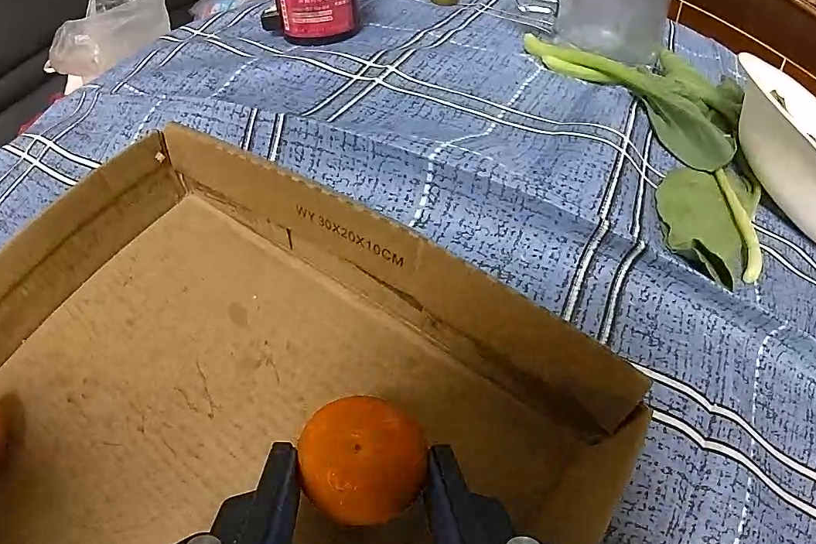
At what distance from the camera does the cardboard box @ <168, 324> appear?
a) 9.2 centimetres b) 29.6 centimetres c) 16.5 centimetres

c

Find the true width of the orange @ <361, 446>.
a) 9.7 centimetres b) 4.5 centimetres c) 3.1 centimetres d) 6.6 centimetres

c

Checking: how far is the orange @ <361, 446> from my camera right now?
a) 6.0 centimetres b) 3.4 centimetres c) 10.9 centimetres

c

